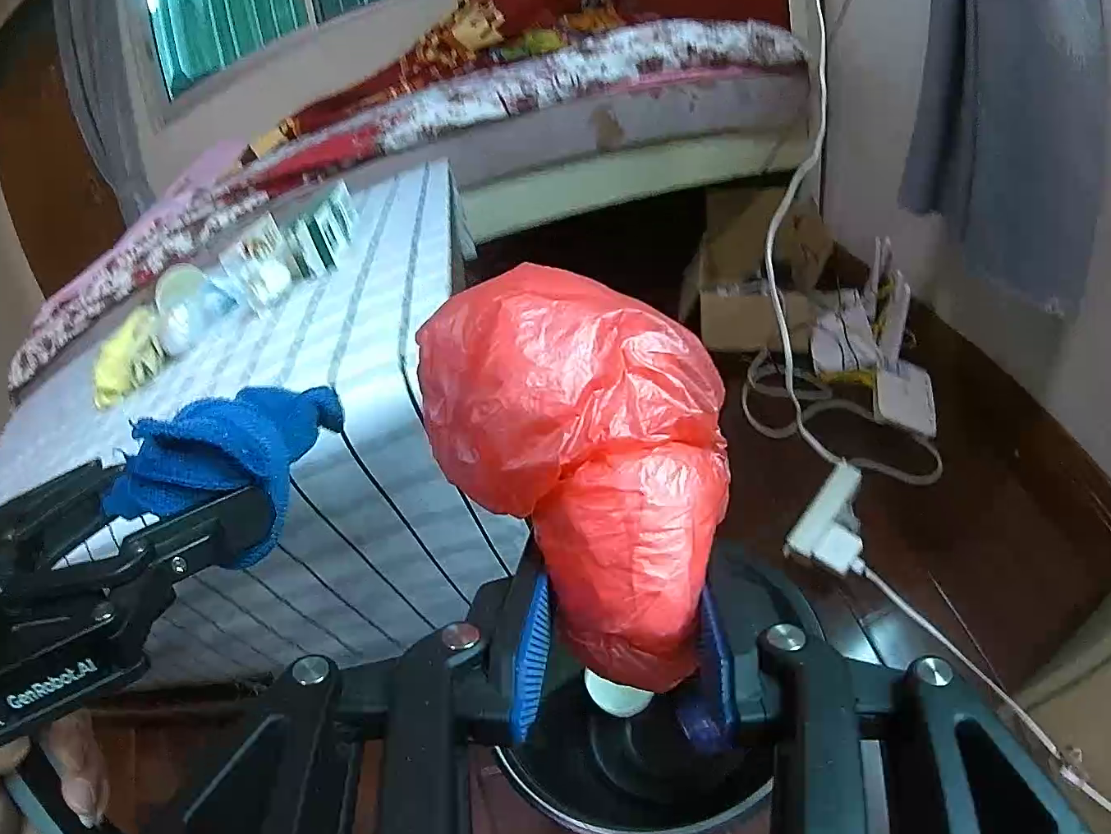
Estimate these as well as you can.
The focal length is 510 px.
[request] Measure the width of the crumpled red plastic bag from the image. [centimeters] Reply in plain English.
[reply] roughly 5.2 cm
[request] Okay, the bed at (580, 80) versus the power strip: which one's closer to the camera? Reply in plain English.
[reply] Going with the power strip.
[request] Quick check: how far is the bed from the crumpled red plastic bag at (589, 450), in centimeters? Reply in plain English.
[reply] Best guess: 79.5 cm.
